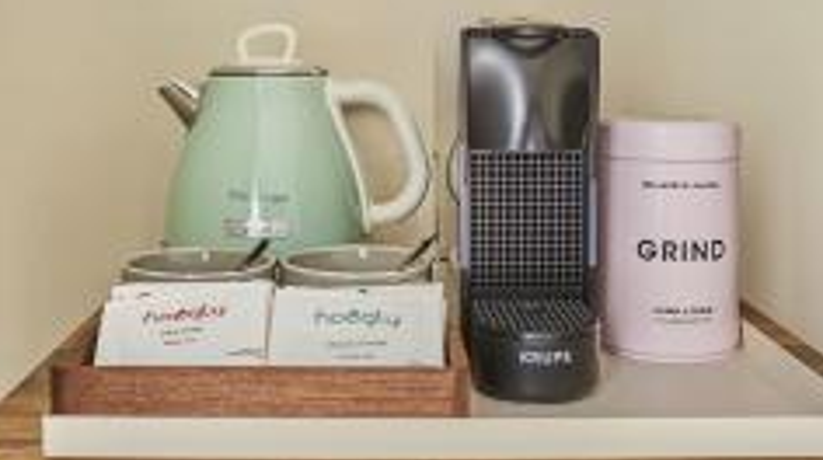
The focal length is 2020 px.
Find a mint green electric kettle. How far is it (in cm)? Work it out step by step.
Pixel: (280, 155)
Edge pixels: (186, 148), (427, 165)
Apparent span = sqrt((427 - 186)^2 + (165 - 148)^2) = 242 px
Physical span ≈ 15.9 cm
Depth = focal length * physical span / apparent span = 2020 * 15.9 / 242 = 132.7 cm
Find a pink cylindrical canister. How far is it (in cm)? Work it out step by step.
Pixel: (667, 238)
Edge pixels: (664, 123), (674, 357)
Apparent span = sqrt((674 - 664)^2 + (357 - 123)^2) = 234 px
Physical span ≈ 14.4 cm
Depth = focal length * physical span / apparent span = 2020 * 14.4 / 234 = 124.3 cm
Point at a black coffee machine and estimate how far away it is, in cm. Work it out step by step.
Pixel: (528, 207)
Edge pixels: (524, 22), (531, 402)
Apparent span = sqrt((531 - 524)^2 + (402 - 22)^2) = 380 px
Physical span ≈ 22.8 cm
Depth = focal length * physical span / apparent span = 2020 * 22.8 / 380 = 121.2 cm
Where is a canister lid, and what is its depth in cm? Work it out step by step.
Pixel: (671, 141)
Edge pixels: (598, 137), (741, 141)
Apparent span = sqrt((741 - 598)^2 + (141 - 137)^2) = 143 px
Physical span ≈ 8.8 cm
Depth = focal length * physical span / apparent span = 2020 * 8.8 / 143 = 124.3 cm
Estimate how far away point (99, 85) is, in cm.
155.6
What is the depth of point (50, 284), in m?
1.566
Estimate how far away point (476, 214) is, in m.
1.215
